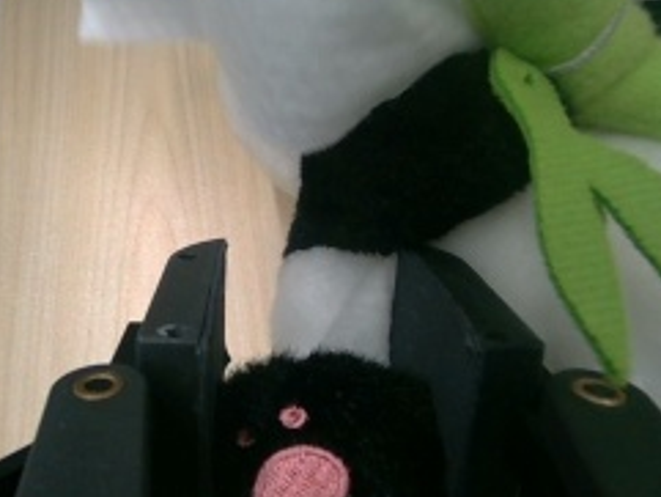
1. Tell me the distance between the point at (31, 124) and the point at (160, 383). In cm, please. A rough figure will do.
19cm or so.
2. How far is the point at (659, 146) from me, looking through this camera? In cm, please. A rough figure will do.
It's 10cm away.
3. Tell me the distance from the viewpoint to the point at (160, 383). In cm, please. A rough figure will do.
The point at (160, 383) sits about 7cm away.
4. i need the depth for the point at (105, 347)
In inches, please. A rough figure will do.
Roughly 7in from the viewpoint.
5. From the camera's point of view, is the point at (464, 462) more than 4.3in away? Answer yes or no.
No
